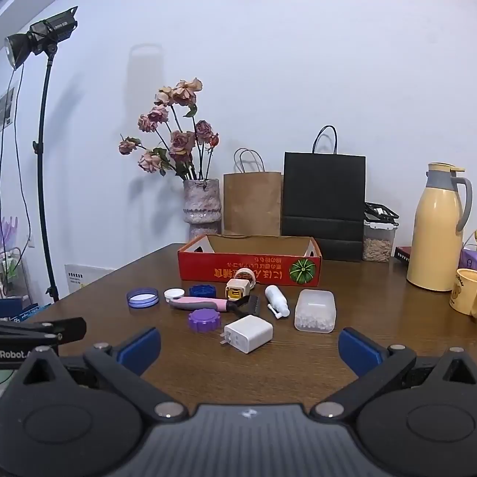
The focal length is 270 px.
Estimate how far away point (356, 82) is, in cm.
74.6
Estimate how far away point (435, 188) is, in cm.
53.6
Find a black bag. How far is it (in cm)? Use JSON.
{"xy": [324, 188], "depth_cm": 78.7}
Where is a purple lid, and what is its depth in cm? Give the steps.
Location: (204, 320)
Edges: (188, 320), (220, 320)
Span in pixels = 220 − 188 = 32 px
Physical span ≈ 5.3 cm
Depth = focal length × physical span ÷ span in pixels = 270 × 5.3 ÷ 32 = 44.7 cm
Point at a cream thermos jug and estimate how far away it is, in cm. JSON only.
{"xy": [440, 219], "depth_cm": 52.6}
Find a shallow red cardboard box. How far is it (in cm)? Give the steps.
Location: (279, 260)
Edges: (177, 256), (321, 262)
Span in pixels = √((321 − 177)² + (262 − 256)²) = 144 px
Physical span ≈ 32.9 cm
Depth = focal length × physical span ÷ span in pixels = 270 × 32.9 ÷ 144 = 61.7 cm
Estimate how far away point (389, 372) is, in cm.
6.9
